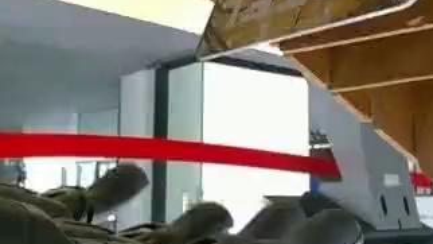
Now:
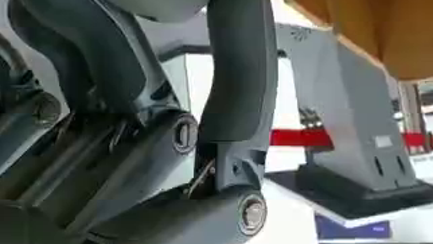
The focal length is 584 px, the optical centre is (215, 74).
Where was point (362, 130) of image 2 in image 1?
[372, 166]
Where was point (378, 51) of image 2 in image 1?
[412, 148]
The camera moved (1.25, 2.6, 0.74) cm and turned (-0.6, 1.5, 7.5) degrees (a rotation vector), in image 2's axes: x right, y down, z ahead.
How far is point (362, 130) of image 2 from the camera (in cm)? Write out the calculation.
Match in image 1: (372, 166)
Lens distortion: small
Corrected for the turn = (372, 166) rotated by (0.6, -1.5, -7.5) degrees = (366, 139)
Disparity in y = 139 - 130 = 9 px, too small to triangulate
Depth ≈ 148.1 cm
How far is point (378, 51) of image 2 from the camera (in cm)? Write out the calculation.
Match in image 1: (412, 148)
Lens distortion: small
Corrected for the turn = (412, 148) rotated by (0.6, -1.5, -7.5) degrees = (402, 116)
Disparity in y = 116 - 51 = 65 px
Pixels from centre = 116 - 74 = 42 px
Depth = (focal length × move down - pixels from centre × move ahead) / disparity = (584 × 2.6 - 42 × 0.74) / 65 = (1518.4 - 31.08) / 65 = 1487.32 / 65 = 22.9 cm
